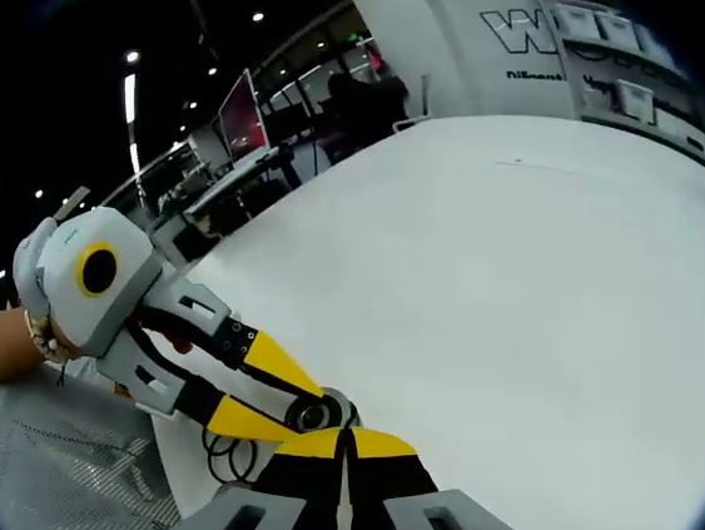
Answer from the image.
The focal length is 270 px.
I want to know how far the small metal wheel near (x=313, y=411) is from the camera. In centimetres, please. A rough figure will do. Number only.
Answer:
13
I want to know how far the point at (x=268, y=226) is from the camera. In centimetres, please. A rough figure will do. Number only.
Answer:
48
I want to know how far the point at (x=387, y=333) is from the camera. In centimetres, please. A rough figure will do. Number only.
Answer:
18
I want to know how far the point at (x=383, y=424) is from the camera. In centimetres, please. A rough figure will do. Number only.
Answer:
13
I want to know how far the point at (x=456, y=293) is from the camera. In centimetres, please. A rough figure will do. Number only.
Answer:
19
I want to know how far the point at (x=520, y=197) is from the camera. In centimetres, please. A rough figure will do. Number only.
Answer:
26
